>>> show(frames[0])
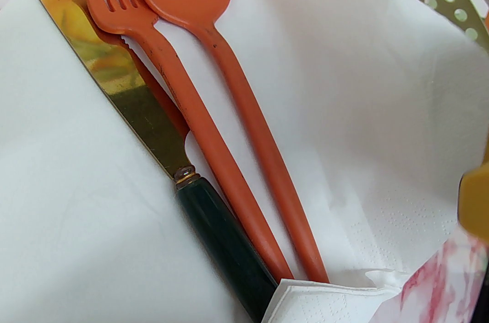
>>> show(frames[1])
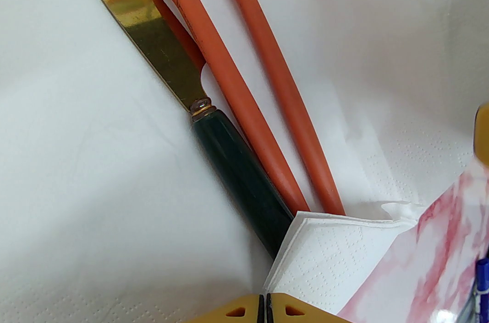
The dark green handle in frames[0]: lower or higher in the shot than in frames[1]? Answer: lower
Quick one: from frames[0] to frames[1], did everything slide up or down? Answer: up
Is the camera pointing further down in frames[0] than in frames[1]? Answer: no
